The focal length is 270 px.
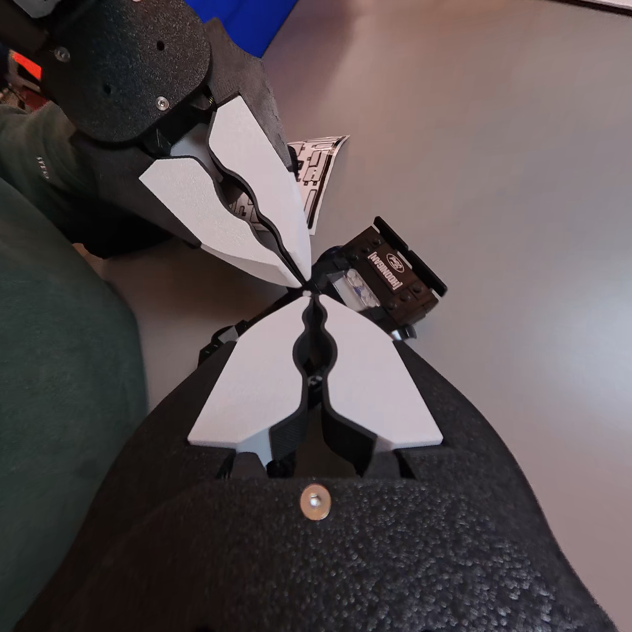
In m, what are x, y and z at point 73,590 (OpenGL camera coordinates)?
(-0.039, -0.044, -0.043)

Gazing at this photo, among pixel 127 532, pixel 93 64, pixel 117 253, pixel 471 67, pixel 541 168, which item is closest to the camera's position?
pixel 127 532

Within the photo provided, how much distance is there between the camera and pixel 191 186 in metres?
0.129

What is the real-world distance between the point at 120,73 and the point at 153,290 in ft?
0.654

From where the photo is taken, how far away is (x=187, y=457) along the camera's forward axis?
6.0cm

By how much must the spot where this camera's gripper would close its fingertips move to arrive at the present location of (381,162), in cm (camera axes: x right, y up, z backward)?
(5.3, 11.5, -6.8)

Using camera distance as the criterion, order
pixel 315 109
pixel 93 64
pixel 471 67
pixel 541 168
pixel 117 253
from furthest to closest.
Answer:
pixel 117 253, pixel 315 109, pixel 471 67, pixel 541 168, pixel 93 64

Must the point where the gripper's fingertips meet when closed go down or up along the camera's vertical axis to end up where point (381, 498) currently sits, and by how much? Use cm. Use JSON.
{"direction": "down", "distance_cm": 4.2}

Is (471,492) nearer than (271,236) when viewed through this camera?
Yes

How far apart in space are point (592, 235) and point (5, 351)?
0.334 meters

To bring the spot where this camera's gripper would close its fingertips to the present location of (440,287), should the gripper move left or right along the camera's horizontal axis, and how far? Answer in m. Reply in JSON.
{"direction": "right", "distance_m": 0.063}

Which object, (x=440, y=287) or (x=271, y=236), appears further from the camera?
(x=271, y=236)

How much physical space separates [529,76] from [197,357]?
1.061 ft

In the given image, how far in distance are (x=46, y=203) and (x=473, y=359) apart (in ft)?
1.231

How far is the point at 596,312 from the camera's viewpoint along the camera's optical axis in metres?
0.130

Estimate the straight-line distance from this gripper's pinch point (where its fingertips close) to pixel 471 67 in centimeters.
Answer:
23.0

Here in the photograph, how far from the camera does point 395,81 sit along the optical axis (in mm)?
235

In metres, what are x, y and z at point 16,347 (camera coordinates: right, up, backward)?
(-0.180, -0.019, -0.160)

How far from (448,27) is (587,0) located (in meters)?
0.092

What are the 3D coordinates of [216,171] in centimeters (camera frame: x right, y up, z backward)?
(-5.9, 8.6, -15.8)

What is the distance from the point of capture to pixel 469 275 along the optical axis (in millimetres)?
159

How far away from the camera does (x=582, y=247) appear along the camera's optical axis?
14.1cm

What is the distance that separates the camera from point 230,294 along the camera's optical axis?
23.2 cm

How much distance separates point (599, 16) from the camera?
0.584 feet

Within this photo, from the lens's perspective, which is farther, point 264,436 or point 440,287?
point 440,287

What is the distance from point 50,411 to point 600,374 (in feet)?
0.979

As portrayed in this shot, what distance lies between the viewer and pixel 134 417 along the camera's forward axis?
0.213m
